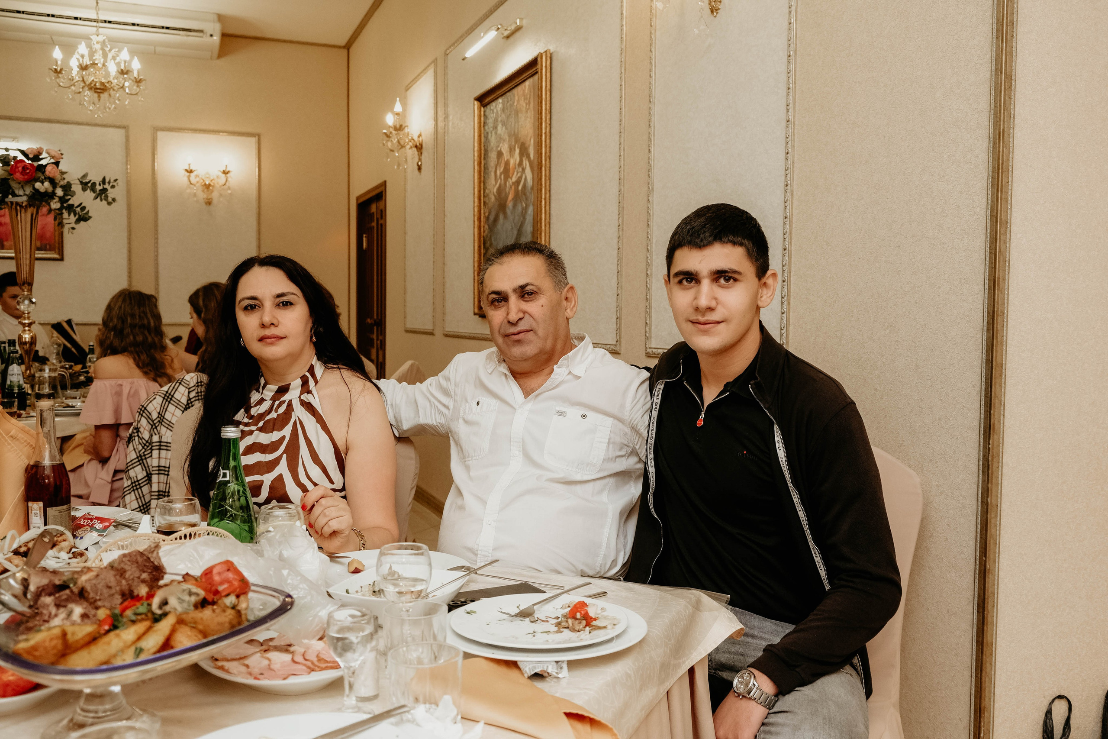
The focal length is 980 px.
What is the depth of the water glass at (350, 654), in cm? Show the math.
Edge pixels: (351, 606), (346, 711)
Actual size ~ 11.3 cm
Apparent size = sqrt((351 - 346)**2 + (711 - 606)**2) = 105 px
Distance = focal length * actual size / apparent size = 980 * 11.3 / 105 = 105.5 cm
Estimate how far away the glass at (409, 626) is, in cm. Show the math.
Edge pixels: (381, 622), (446, 622)
Actual size ~ 7.9 cm
Apparent size = 446 - 381 = 65 px
Distance = focal length * actual size / apparent size = 980 * 7.9 / 65 = 119.1 cm
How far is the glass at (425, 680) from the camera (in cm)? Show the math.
Edge pixels: (389, 675), (461, 675)
Actual size ~ 7.7 cm
Apparent size = 461 - 389 = 72 px
Distance = focal length * actual size / apparent size = 980 * 7.7 / 72 = 104.8 cm
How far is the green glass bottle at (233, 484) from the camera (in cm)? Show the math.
Edge pixels: (225, 426), (242, 542)
Actual size ~ 18.3 cm
Apparent size = sqrt((242 - 225)**2 + (542 - 426)**2) = 117 px
Distance = focal length * actual size / apparent size = 980 * 18.3 / 117 = 153.3 cm
